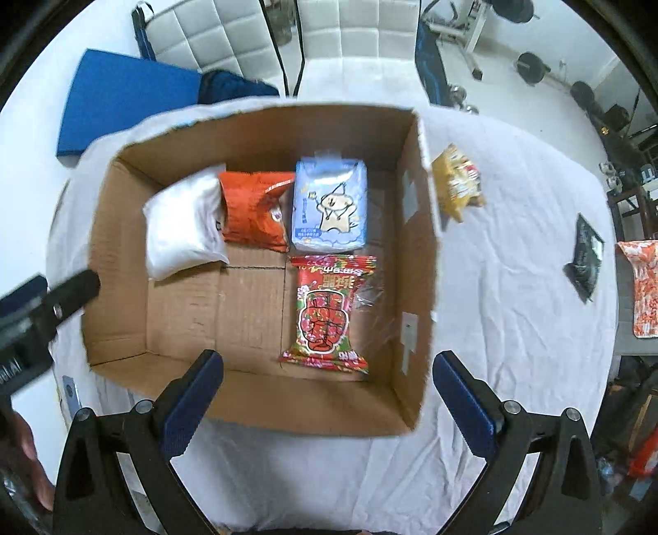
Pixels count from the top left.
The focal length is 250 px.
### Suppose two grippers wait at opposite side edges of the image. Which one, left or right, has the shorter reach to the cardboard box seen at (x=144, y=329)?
Left.

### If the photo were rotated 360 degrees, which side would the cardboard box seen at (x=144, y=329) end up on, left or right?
Left.

